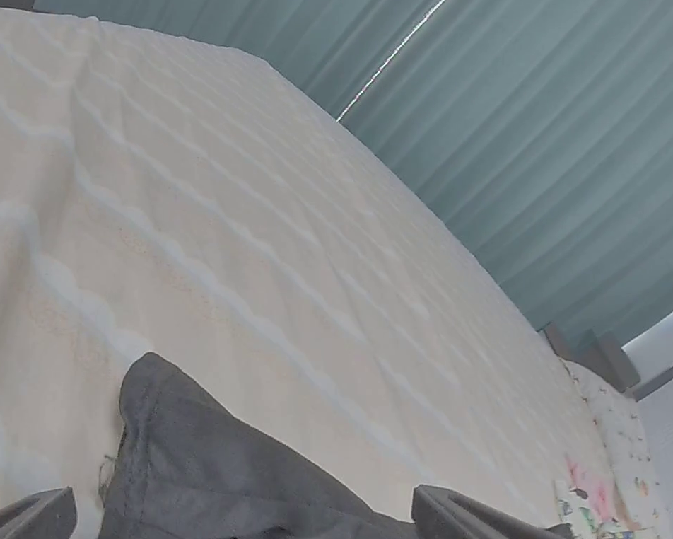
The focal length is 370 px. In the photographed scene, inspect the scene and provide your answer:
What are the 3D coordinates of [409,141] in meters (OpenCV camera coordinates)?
(0.298, -0.502, 1.454)

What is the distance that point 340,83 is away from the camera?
1.387 meters

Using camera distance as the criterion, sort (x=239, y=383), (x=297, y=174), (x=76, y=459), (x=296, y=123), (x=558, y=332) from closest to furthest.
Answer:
(x=76, y=459) → (x=239, y=383) → (x=297, y=174) → (x=296, y=123) → (x=558, y=332)

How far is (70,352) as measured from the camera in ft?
0.417

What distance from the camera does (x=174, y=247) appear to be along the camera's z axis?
0.222m

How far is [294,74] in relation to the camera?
1.389m

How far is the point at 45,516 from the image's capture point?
5.6 cm

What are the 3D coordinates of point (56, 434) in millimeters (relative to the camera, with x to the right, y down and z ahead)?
(-103, 62, 102)

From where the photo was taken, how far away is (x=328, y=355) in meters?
0.267

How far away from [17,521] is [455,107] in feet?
5.183

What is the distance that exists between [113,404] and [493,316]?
33.06 inches

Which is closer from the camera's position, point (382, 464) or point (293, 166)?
point (382, 464)

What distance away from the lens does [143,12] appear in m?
1.312

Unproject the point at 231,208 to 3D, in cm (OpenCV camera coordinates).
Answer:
(-8.8, -5.4, 30.7)

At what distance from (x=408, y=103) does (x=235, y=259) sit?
1341mm

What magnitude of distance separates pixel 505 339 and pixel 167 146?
75.3 cm

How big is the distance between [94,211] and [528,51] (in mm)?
1571

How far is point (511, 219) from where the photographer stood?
60.23 inches

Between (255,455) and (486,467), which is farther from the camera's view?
(486,467)

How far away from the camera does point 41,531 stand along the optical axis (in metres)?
0.053

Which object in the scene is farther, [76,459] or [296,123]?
[296,123]

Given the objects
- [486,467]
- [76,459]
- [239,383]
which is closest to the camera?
[76,459]

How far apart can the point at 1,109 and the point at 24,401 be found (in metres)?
0.227
